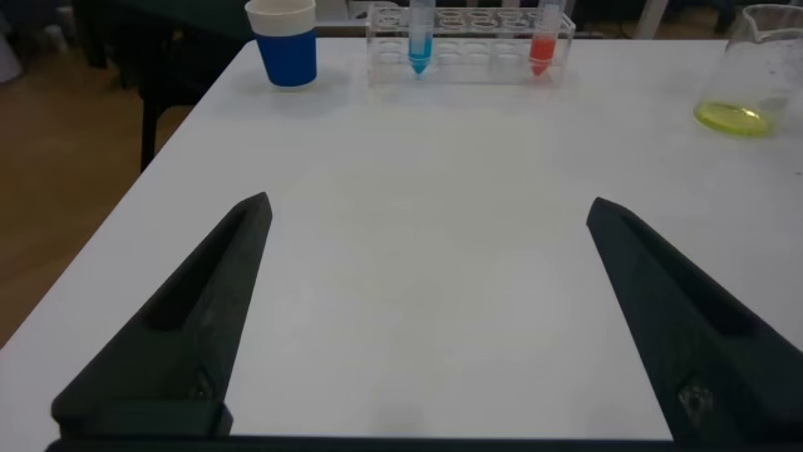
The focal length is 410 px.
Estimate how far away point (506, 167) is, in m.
0.380
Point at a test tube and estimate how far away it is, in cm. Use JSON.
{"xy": [419, 63], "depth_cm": 48.8}
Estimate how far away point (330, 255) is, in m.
0.301
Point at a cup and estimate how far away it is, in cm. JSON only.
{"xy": [285, 50], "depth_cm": 45.5}
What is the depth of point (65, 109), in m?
1.969
